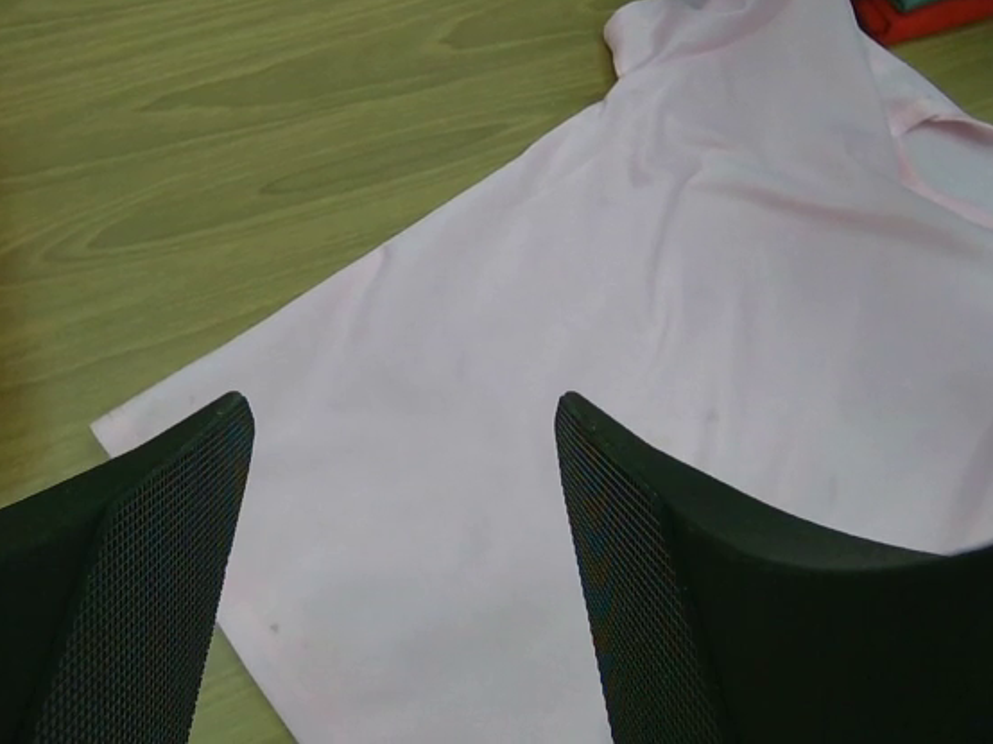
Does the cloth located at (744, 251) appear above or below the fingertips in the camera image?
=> above
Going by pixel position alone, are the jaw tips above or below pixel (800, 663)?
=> above
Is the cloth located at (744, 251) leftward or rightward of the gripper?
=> right
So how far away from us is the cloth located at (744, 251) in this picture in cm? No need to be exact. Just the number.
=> 42
